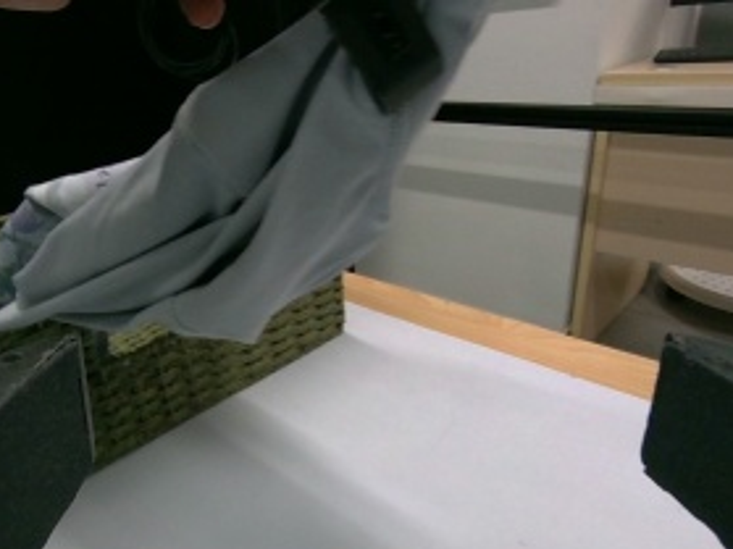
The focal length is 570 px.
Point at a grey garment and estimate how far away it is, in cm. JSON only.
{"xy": [227, 221], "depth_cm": 20.7}
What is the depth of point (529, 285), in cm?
153.3
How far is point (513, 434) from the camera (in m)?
0.38
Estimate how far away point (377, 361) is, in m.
0.48
